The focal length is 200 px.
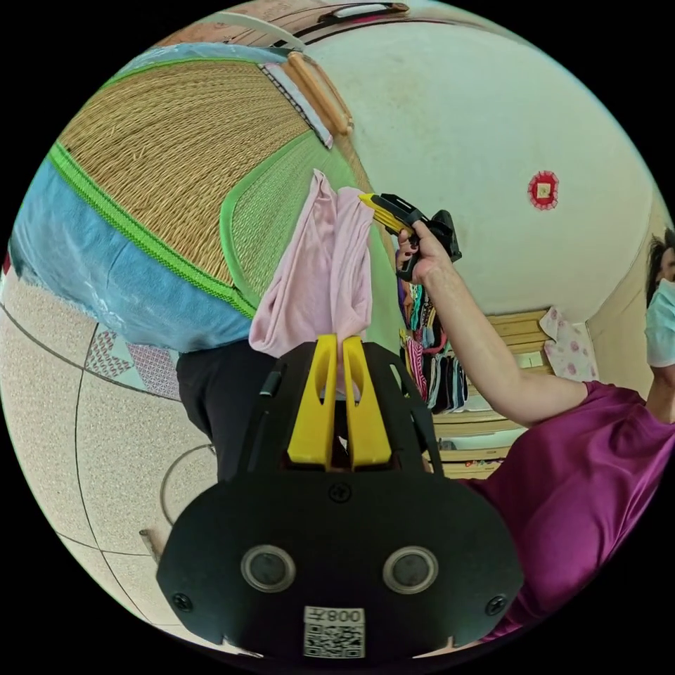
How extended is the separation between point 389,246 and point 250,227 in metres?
1.292

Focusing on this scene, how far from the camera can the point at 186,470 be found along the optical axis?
582mm

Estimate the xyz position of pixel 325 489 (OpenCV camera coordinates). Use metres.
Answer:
(-0.004, 0.042, 0.048)

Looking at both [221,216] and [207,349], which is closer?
[221,216]

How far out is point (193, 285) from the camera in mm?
170

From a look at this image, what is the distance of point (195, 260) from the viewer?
0.539ft

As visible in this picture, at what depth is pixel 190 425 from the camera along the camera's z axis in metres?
0.649

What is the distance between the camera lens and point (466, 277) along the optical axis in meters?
1.711

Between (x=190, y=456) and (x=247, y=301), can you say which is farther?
(x=190, y=456)

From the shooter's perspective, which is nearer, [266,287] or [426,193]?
[266,287]

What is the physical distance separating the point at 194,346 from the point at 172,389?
543 millimetres

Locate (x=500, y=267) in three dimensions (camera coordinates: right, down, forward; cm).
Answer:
(159.2, -73.3, 146.9)

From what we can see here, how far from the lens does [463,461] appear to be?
1740 millimetres

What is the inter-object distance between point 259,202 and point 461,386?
2.004m

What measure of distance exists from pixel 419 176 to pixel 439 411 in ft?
6.287

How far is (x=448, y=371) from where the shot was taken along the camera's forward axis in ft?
5.696

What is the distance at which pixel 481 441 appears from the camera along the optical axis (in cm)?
178.2

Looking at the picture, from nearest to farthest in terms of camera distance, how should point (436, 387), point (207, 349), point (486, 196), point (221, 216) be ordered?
1. point (221, 216)
2. point (207, 349)
3. point (486, 196)
4. point (436, 387)

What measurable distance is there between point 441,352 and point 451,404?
56.1 centimetres

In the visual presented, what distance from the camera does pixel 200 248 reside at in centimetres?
16.9

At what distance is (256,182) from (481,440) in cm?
275.6

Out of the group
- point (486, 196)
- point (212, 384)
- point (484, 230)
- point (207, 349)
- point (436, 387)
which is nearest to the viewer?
point (212, 384)

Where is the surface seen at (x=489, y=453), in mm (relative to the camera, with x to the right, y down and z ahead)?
(1698, 1248, 1638)
